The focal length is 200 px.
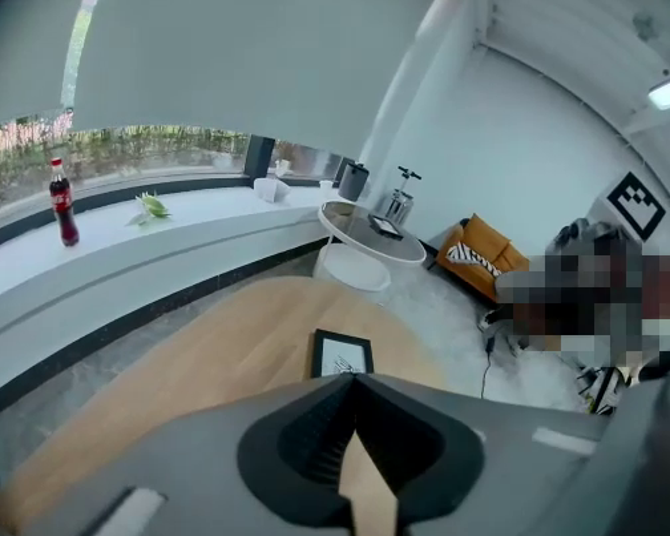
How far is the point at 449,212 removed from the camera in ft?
7.206

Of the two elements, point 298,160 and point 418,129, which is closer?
point 298,160

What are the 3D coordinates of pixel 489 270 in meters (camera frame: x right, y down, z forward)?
(1.543, 0.010, 1.668)

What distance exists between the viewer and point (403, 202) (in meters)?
1.835

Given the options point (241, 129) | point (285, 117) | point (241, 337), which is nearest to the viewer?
point (241, 337)

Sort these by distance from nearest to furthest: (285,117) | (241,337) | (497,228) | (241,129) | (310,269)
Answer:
(241,337)
(241,129)
(285,117)
(310,269)
(497,228)

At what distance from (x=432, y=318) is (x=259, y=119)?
1610mm

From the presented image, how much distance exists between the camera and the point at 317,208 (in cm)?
119.2

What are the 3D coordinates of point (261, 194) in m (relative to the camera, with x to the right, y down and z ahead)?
(-0.377, -0.372, 0.977)

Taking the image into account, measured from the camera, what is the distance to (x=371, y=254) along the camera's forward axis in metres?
0.787

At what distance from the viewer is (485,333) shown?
1.417 metres

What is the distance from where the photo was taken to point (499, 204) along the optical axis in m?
1.853

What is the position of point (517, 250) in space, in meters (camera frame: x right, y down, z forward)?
(2.103, -0.233, 1.784)

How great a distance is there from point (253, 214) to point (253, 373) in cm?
72.3

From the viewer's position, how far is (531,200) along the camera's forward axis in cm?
162.7

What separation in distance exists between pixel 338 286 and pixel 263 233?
63.0 centimetres

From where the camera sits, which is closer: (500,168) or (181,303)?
(181,303)

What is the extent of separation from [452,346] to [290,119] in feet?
5.511

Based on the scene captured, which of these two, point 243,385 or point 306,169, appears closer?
point 243,385

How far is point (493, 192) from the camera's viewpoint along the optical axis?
184.7 centimetres

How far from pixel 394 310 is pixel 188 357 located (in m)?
1.233

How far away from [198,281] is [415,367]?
2.891ft

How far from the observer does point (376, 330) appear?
425mm
